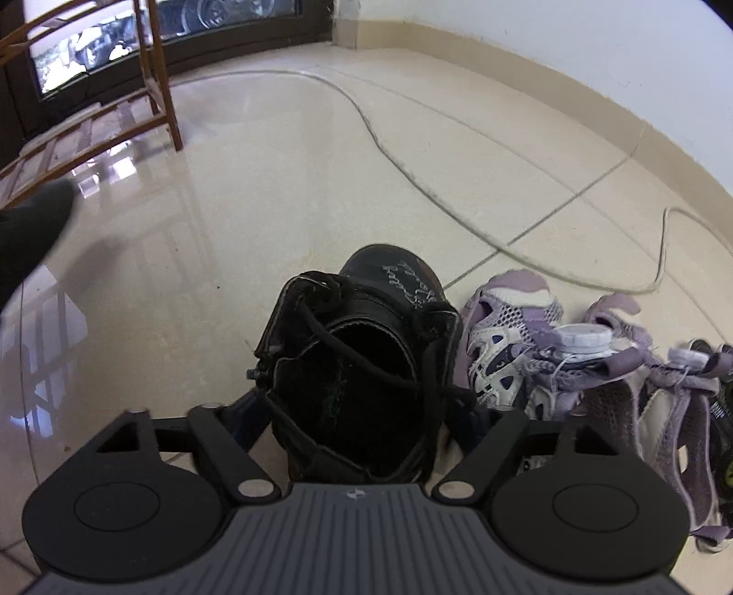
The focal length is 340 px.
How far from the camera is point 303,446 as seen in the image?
8.9 centimetres

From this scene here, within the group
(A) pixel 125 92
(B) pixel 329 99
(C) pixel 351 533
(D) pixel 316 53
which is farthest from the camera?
(D) pixel 316 53

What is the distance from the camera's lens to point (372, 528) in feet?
0.156

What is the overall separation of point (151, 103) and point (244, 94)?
0.175 m

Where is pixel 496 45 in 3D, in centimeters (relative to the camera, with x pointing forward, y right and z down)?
(62.0, 35.5, -66.5)

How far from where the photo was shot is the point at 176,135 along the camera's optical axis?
357 millimetres

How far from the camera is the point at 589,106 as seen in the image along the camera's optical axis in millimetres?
528

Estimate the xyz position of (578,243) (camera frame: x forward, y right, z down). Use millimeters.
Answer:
(293, 229, -66)

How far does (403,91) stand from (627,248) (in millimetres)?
455

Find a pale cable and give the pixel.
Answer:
[386,152]

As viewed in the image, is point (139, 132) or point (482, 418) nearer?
point (482, 418)

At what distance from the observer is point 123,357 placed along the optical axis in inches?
7.73

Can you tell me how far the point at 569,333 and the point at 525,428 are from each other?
6.9 cm

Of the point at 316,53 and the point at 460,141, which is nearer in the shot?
the point at 460,141

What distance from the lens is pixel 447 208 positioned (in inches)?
11.99

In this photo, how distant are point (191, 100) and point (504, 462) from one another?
2.314ft

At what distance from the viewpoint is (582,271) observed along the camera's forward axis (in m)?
0.269

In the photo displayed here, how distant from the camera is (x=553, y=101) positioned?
1.951 feet
